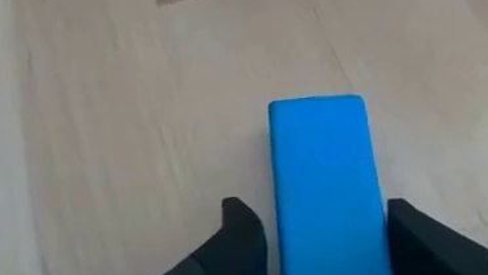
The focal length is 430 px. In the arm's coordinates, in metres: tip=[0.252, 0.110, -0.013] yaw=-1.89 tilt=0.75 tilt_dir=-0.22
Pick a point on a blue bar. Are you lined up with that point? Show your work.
Blue bar: pixel (332, 229)
Going straight down, the gripper lands at: (334, 219)
Gap right in the image: about -0.001 m
Gap up in the image: about -0.006 m
Image right, in the arm's axes = (cos(yaw), sin(yaw)) = (cos(-1.89), sin(-1.89)) = (-0.314, -0.949)
Image up, in the arm's axes = (-sin(yaw), cos(yaw)) = (0.949, -0.314)
Move = gap right * image right + gap up * image up = -0.001 * (-0.314, -0.949) + (-0.006) * (0.949, -0.314) = (-0.005, 0.003) m
Goal = tip + move = (0.252, 0.110) + (-0.005, 0.003) = (0.247, 0.113) m
Length of the move = sqrt((-0.005)^2 + 0.003^2) = 0.006 m
Lined up (within 0.02 m)? 0.006 < 0.02, so yes
